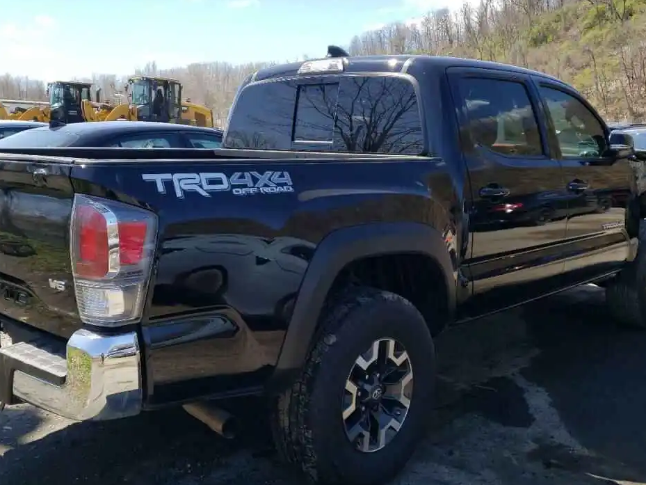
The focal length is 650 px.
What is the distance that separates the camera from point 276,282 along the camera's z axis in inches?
99.5

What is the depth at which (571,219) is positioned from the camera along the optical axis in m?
4.27

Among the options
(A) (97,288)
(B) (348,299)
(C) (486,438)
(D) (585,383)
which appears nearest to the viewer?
(A) (97,288)

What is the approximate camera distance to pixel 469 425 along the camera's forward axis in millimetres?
3721

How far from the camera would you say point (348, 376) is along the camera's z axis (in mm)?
2813

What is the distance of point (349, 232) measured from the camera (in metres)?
2.79

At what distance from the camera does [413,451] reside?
3183mm

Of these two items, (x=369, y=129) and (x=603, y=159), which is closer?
(x=369, y=129)

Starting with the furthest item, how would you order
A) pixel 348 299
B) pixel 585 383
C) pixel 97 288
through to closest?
pixel 585 383 → pixel 348 299 → pixel 97 288

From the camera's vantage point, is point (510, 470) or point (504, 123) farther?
point (504, 123)

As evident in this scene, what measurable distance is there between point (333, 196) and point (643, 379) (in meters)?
2.93

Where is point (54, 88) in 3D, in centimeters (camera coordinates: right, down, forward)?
(-1111, -636, 2652)

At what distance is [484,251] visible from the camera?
142 inches

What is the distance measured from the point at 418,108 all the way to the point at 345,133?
54cm

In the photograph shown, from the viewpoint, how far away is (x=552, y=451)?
3.46 metres

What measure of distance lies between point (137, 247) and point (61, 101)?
2661 centimetres

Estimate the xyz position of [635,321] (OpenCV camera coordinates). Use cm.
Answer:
(253, 64, 534)

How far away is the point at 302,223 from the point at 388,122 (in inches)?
49.7

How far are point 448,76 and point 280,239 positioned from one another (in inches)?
63.4

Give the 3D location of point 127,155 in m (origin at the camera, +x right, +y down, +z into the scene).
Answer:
(-1.16, -0.52, 3.82)

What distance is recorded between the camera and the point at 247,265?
95.6 inches

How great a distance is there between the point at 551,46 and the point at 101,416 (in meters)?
46.0

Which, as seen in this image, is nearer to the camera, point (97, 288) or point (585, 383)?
point (97, 288)
